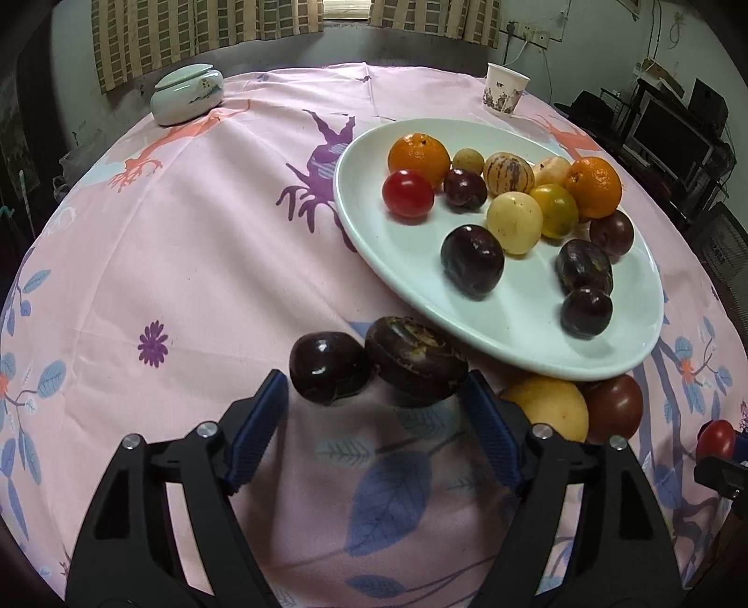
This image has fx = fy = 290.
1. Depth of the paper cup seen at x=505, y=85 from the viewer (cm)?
about 31.2 cm
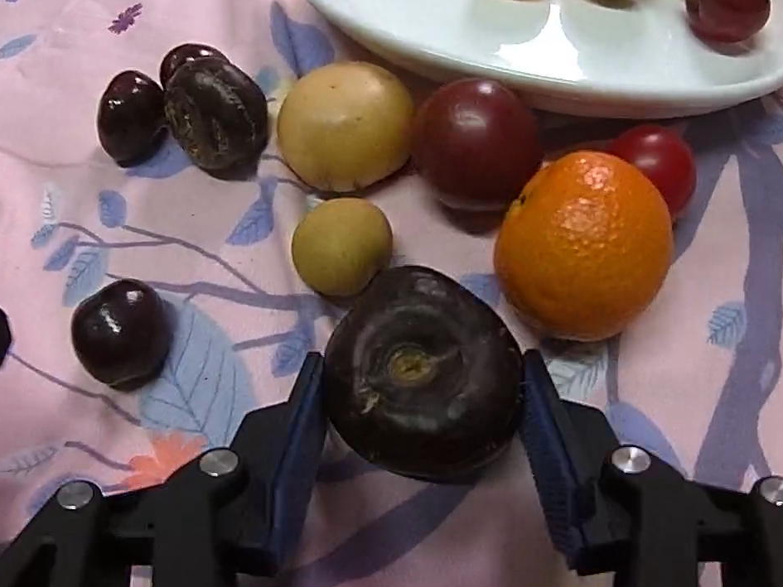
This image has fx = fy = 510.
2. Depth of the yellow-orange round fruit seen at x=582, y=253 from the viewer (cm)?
about 10.8 cm
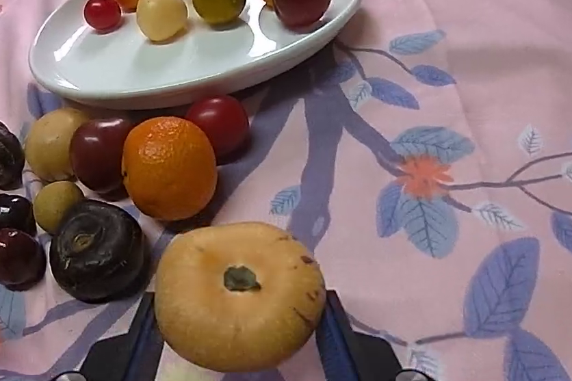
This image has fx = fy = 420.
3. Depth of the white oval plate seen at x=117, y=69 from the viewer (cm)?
about 28.0 cm
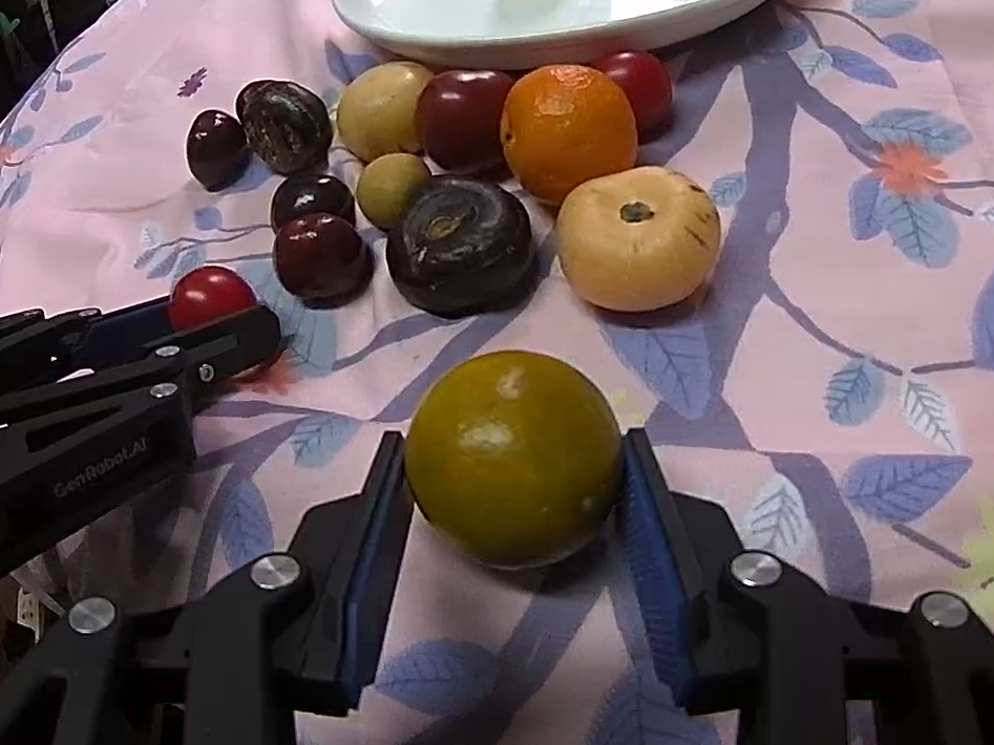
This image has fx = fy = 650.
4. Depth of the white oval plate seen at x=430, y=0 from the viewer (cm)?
about 32.5 cm
